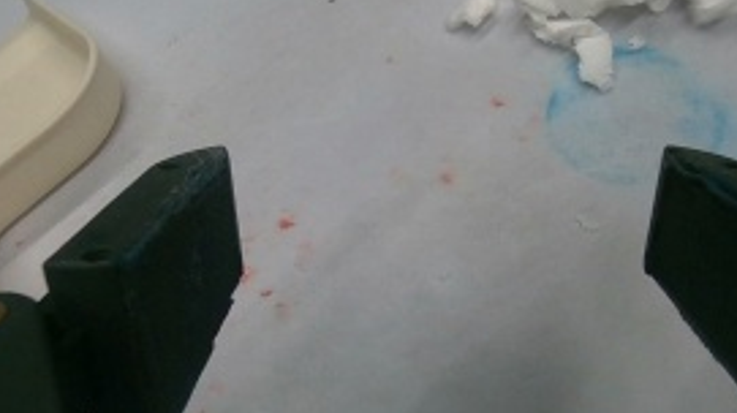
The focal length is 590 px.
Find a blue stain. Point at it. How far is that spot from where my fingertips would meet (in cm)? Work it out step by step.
Where the fingertips would meet: pixel (439, 197), depth: about 10.8 cm
Blue stain: pixel (610, 129), depth: about 15.7 cm
Forward = object depth - fingertip depth = 15.7 - 10.8 = 4.9 cm
Right of the fingertips: about 4.8 cm
Down from the fingertips: about -2.0 cm
Distance = sqrt(forward^2 + right^2 + down^2) = sqrt(4.9^2 + 4.8^2 + (-2.0)^2) = 7.1 cm
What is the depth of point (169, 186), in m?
0.089
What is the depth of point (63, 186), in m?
0.190
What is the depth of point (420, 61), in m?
0.187
